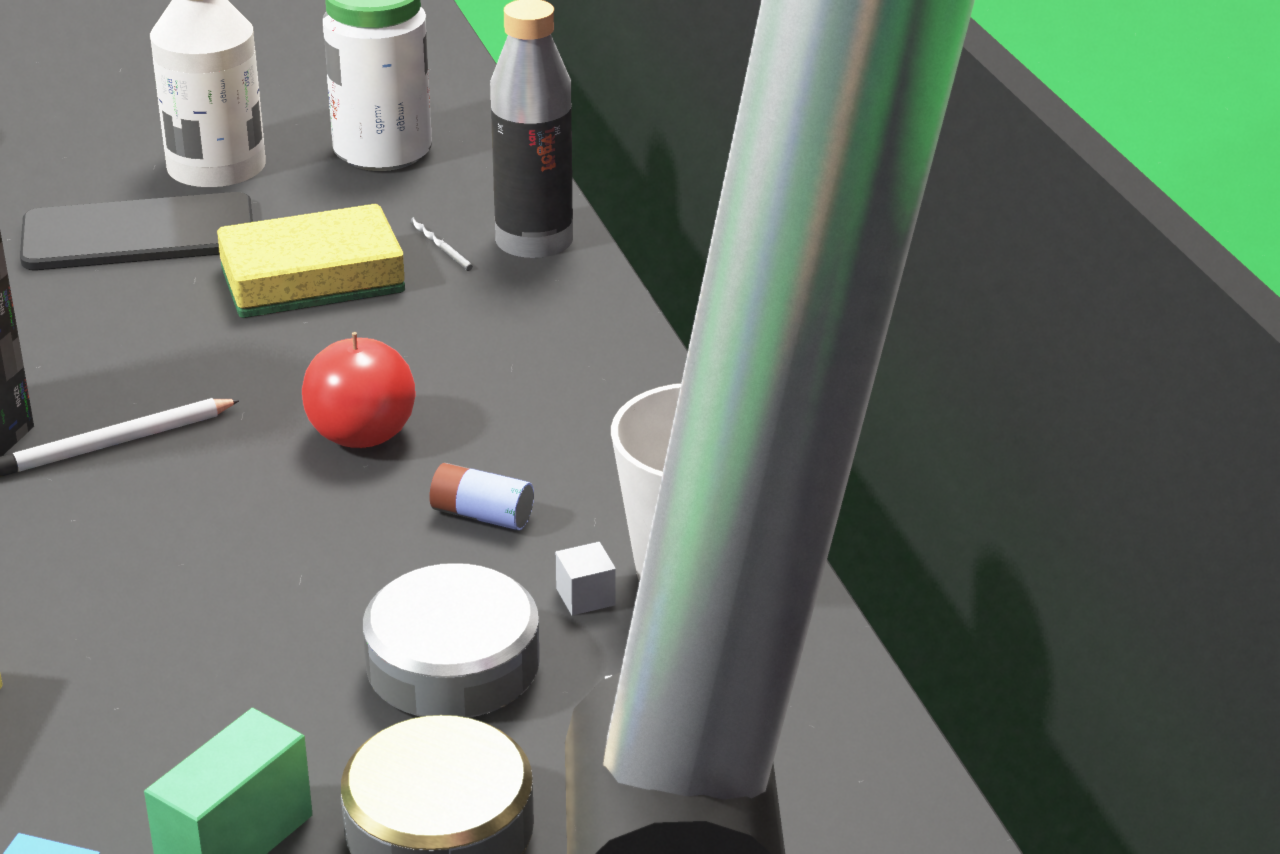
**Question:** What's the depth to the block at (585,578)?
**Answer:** 1158 mm

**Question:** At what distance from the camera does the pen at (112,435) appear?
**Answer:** 1284 mm

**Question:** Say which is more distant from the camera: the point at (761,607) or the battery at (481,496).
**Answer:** the battery at (481,496)

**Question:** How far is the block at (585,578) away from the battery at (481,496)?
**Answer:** 91 mm

